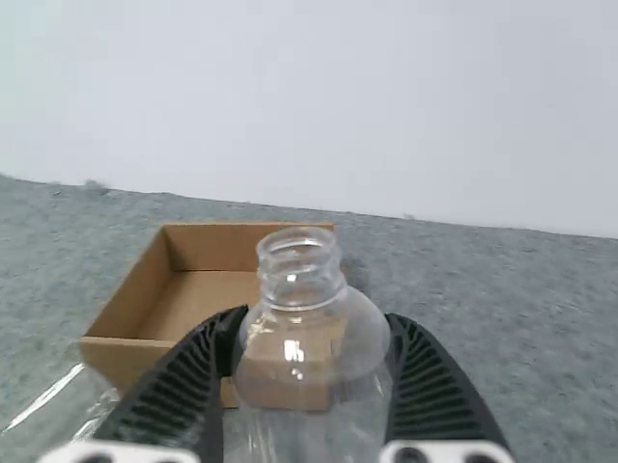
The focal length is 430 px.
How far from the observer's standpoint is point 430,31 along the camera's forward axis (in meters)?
0.402

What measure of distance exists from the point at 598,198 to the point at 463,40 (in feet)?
0.705

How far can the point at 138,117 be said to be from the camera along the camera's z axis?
1.687ft

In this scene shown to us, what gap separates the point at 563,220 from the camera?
0.468m

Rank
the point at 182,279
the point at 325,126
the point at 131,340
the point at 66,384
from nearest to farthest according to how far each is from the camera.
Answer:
the point at 131,340 → the point at 66,384 → the point at 182,279 → the point at 325,126

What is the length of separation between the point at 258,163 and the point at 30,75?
0.292m

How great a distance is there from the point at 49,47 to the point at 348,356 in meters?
0.549

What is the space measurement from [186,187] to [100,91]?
14.4 cm

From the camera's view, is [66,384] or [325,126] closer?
[66,384]

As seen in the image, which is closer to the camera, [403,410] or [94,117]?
[403,410]

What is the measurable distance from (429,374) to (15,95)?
0.628 m

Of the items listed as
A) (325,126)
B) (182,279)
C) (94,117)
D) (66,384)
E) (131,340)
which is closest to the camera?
(131,340)

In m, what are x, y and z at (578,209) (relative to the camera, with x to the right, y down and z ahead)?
(0.273, -0.023, 0.459)

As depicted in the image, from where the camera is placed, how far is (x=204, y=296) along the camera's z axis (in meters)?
0.384

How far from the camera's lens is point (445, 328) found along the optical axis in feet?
1.130

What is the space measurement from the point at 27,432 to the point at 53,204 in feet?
1.163

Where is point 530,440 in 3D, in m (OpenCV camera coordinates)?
(0.127, 0.125, 0.261)

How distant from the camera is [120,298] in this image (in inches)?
12.76

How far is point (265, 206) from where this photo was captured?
532 millimetres

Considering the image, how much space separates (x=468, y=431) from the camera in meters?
0.079

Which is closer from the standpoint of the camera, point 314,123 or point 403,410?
point 403,410

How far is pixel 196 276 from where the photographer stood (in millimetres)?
409

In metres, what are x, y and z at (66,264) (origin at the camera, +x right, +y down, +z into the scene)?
(-0.250, 0.033, 0.433)
